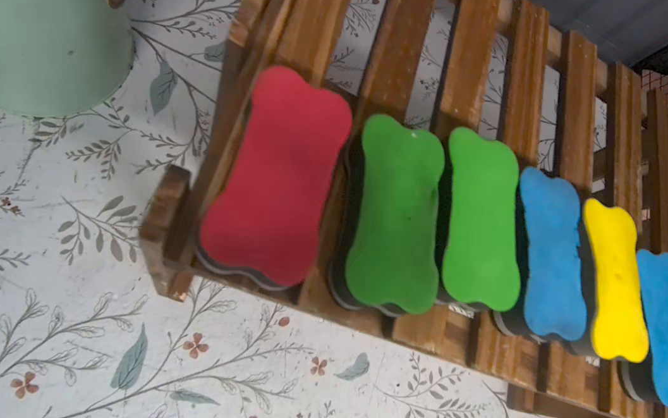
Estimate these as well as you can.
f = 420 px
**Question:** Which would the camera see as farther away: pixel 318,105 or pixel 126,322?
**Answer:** Pixel 126,322.

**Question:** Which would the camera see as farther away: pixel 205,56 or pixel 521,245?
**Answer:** Pixel 205,56.

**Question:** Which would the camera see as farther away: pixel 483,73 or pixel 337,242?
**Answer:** Pixel 483,73.

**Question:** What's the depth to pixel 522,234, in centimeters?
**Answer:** 18.0 cm.

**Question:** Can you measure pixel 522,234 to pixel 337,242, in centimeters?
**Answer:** 8.5 cm.

